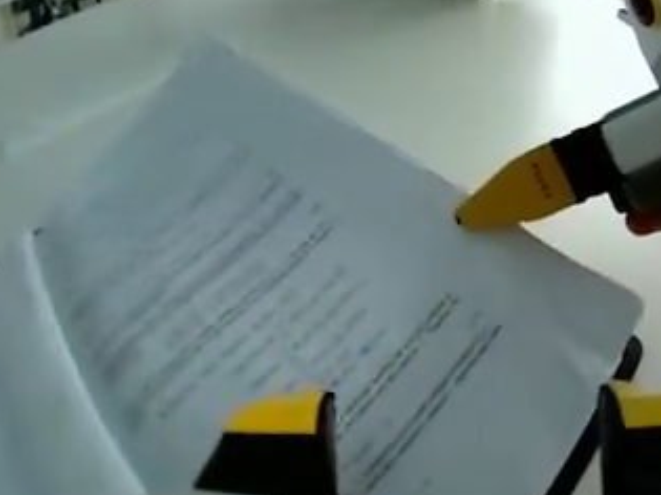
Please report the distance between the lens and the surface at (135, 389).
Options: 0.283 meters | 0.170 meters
0.170 meters

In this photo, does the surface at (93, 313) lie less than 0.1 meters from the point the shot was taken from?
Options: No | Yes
No

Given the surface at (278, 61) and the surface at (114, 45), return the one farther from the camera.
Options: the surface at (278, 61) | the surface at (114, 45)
the surface at (114, 45)

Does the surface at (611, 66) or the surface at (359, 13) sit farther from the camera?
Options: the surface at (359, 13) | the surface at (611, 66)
the surface at (359, 13)

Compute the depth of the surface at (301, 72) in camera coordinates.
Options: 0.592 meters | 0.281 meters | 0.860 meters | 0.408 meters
0.408 meters

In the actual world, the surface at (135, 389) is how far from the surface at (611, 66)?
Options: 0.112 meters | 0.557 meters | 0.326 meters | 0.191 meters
0.557 meters

